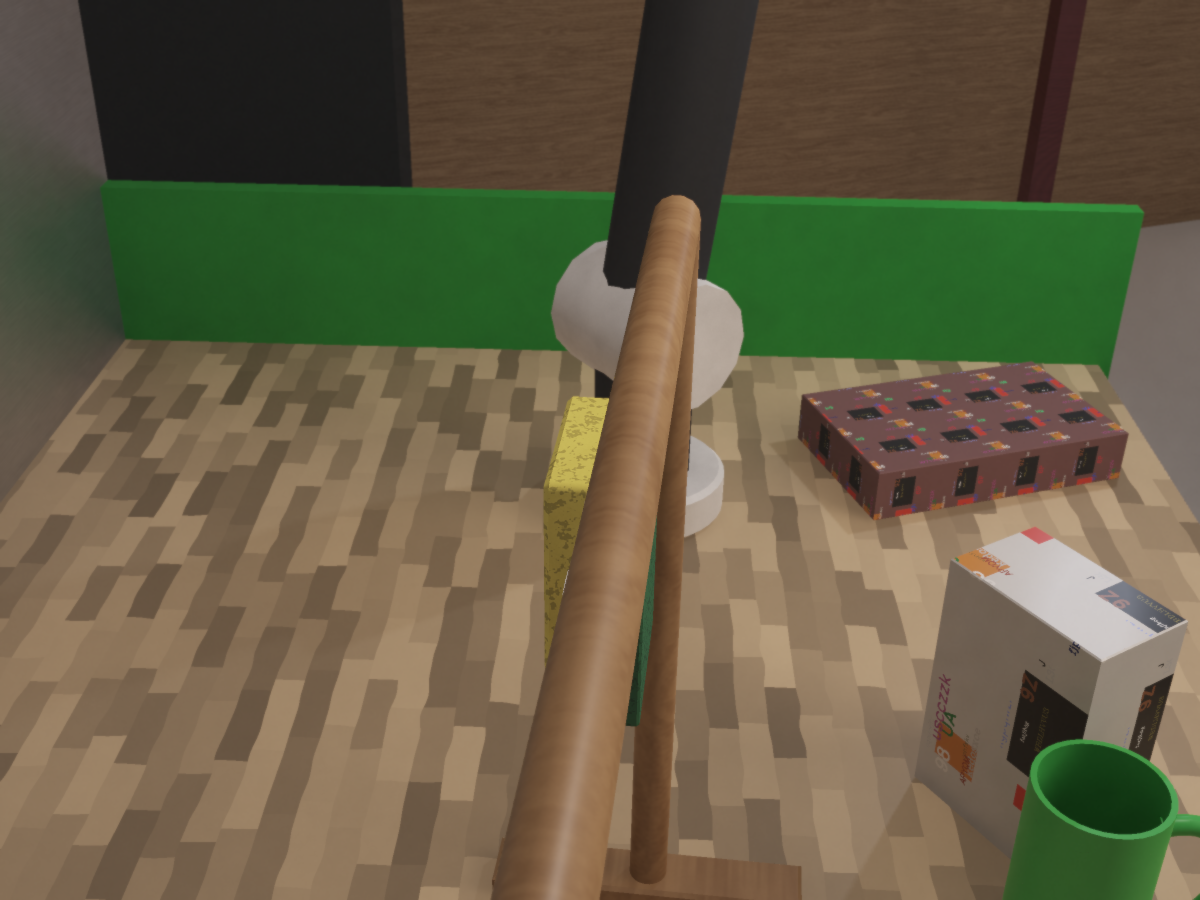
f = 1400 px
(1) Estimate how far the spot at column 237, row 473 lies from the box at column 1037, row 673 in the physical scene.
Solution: ~650 millimeters.
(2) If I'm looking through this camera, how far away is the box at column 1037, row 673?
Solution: ~702 millimeters.
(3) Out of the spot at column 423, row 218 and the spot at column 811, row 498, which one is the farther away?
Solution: The spot at column 423, row 218.
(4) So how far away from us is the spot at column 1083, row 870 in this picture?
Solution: ~639 millimeters.
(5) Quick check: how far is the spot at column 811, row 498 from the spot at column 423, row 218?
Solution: ~434 millimeters.
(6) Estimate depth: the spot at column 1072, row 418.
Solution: ~1112 millimeters.
